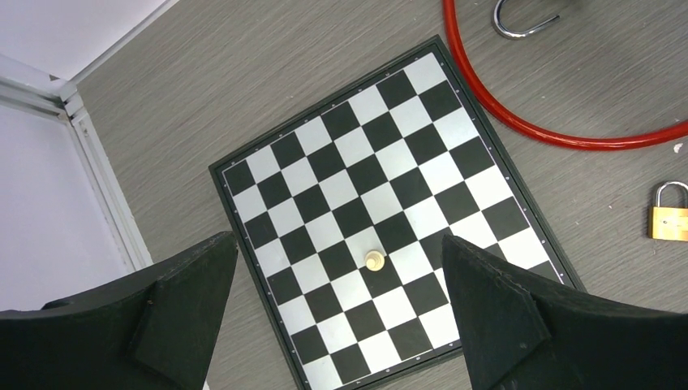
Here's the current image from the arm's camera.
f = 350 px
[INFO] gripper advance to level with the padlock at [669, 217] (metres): 0.11
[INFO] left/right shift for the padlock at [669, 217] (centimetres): right: 31
